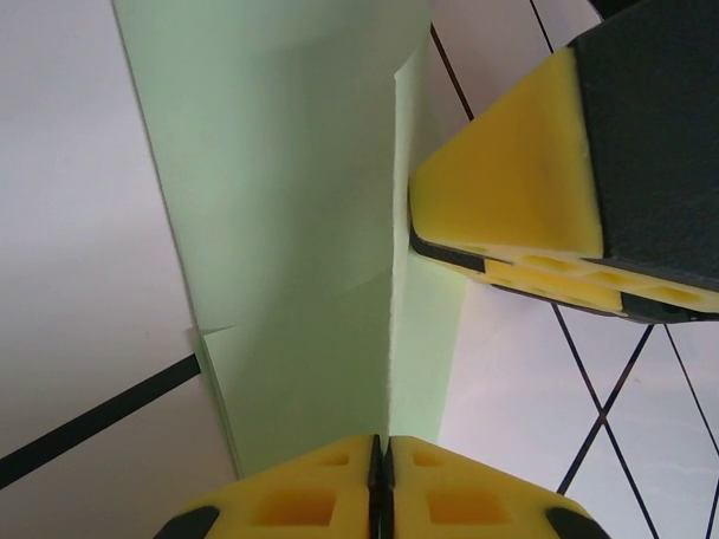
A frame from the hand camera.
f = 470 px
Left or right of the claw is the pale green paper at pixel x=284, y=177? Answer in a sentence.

Measured against the claw, the pale green paper at pixel x=284, y=177 lies left.

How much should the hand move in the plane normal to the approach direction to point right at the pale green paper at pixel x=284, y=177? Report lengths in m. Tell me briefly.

Go 0.025 meters to the left and 0.045 meters up.

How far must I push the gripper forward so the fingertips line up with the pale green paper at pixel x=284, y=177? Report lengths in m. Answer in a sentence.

In the pointing direction, the distance still to close between the jaws and the pale green paper at pixel x=284, y=177 is 0.048 meters.

